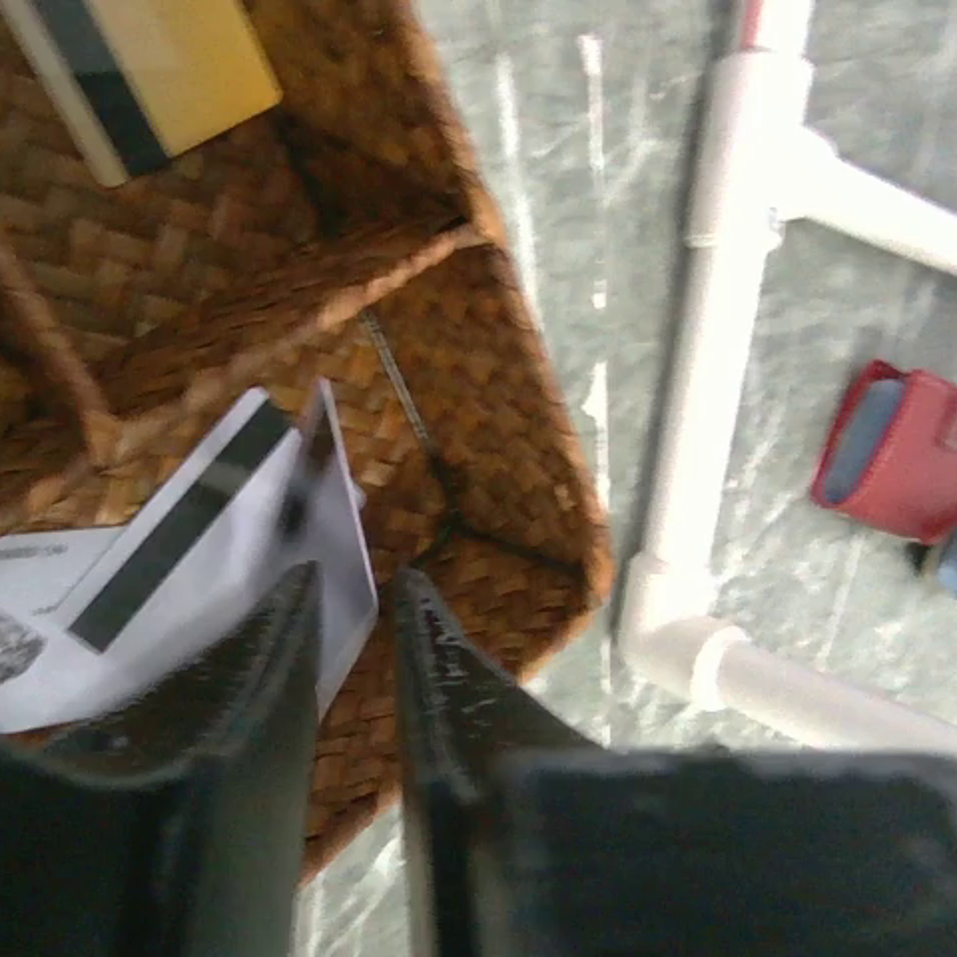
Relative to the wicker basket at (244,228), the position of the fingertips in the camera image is lower.
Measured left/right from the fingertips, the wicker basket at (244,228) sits 1.4 inches left.
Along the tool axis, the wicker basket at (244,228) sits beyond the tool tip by 4.9 inches.
